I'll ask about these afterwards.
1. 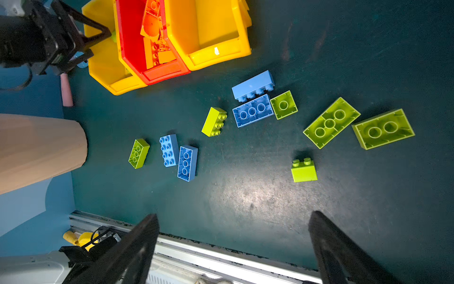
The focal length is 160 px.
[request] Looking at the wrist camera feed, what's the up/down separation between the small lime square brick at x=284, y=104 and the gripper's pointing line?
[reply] up by 1.1 centimetres
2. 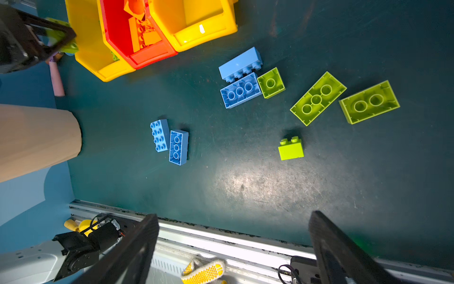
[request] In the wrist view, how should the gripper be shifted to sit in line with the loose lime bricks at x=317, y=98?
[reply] right by 12.5 centimetres, up by 2.7 centimetres
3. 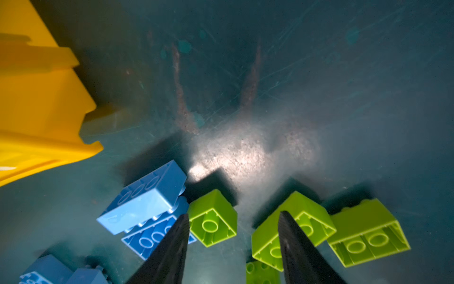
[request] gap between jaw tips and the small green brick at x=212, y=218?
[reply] roughly 3.4 centimetres
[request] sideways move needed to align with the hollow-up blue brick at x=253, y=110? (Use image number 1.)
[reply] right by 4.7 centimetres
